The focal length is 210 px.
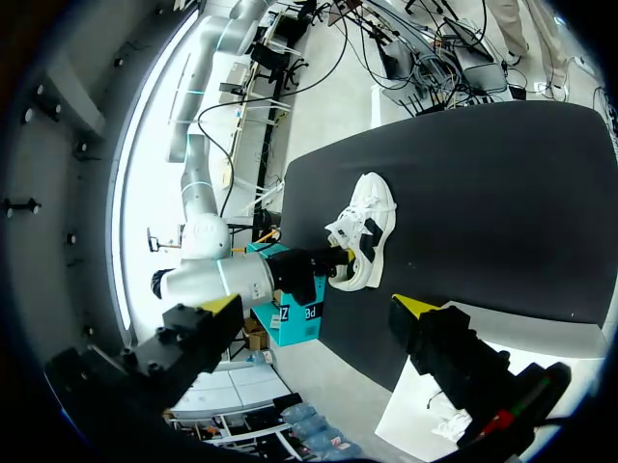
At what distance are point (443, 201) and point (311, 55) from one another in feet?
11.38

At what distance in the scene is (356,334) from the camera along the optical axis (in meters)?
0.52

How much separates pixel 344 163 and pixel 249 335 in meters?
3.31

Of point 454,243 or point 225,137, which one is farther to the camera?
point 225,137

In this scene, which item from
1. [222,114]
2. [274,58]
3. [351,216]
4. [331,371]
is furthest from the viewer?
[222,114]

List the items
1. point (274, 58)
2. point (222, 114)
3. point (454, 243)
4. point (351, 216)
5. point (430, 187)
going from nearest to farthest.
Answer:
point (454, 243) → point (430, 187) → point (351, 216) → point (274, 58) → point (222, 114)

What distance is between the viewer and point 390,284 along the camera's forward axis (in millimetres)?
446

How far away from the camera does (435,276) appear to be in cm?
35.3

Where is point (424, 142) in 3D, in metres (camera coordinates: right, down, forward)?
(0.250, -0.191, 0.382)

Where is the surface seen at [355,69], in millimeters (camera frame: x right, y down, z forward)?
(445, -1662, 1647)

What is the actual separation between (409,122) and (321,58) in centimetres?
284.0

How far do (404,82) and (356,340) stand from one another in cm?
123.8

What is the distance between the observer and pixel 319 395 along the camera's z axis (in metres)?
1.81

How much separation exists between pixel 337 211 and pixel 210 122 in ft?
10.80

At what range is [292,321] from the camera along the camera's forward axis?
0.59m

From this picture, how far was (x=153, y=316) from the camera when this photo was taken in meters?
2.44

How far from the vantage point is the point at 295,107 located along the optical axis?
2697mm

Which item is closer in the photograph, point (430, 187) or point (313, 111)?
point (430, 187)

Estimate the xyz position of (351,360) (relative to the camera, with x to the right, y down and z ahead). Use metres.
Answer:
(0.114, 0.410, 0.520)

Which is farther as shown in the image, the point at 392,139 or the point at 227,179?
the point at 227,179

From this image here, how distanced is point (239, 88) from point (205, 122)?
818mm

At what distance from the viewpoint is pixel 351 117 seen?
1706 mm

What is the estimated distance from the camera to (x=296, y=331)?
0.61 metres
